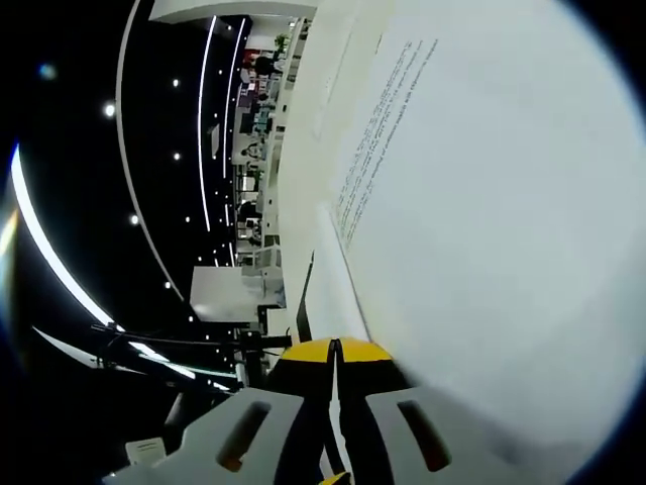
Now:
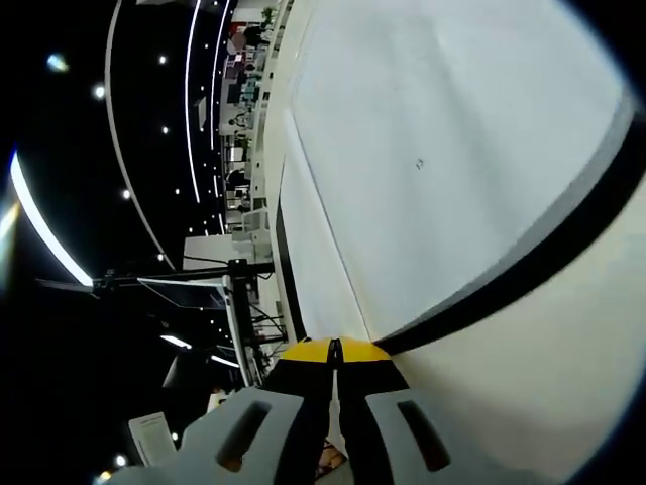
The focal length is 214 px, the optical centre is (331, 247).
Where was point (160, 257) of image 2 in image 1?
[168, 285]
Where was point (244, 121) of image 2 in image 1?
[257, 152]
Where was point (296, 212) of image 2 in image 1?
hidden
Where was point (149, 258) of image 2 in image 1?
[156, 285]
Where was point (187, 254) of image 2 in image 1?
[195, 283]
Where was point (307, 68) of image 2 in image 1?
[396, 149]
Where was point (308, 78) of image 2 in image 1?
[405, 179]
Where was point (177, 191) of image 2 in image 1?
[187, 219]
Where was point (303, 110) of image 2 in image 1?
[390, 243]
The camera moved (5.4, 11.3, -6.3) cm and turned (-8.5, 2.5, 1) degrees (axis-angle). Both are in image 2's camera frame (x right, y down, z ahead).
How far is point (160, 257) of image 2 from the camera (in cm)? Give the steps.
In image 1: (168, 285)
Lens distortion: too large to triangulate
Depth by eye ≈ 302.9 cm
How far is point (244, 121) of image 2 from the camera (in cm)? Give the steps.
In image 1: (257, 152)
Lens distortion: too large to triangulate
Depth by eye ≈ 470.4 cm
